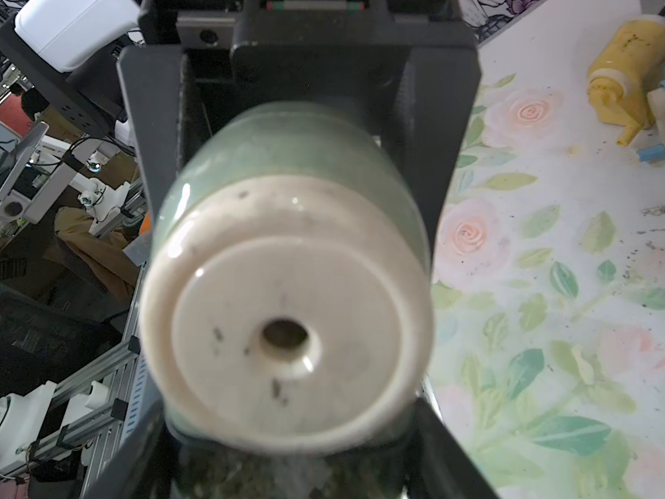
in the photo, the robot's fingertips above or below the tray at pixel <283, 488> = above
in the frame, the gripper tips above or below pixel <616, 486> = above
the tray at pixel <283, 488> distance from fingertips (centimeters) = 2.1
